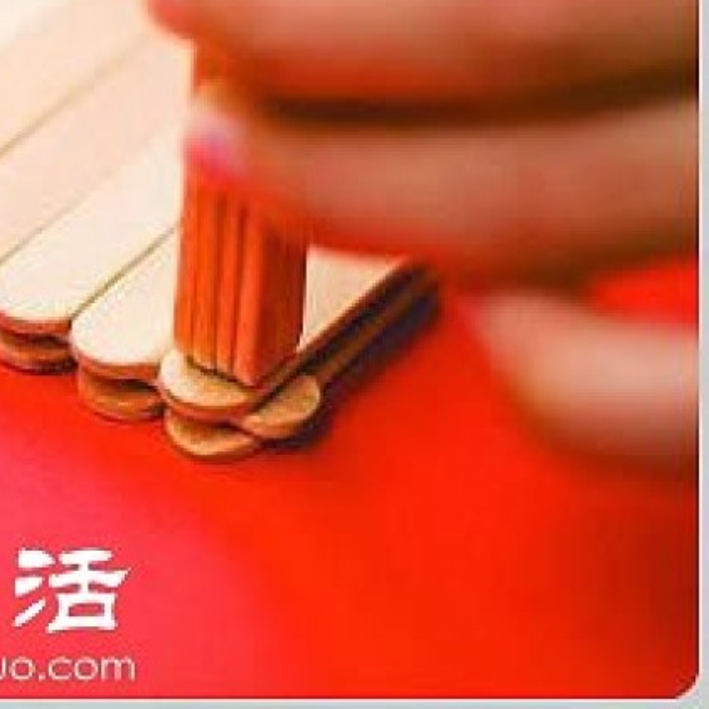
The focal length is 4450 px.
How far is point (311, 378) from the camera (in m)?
0.417
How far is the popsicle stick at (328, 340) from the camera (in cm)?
42.2
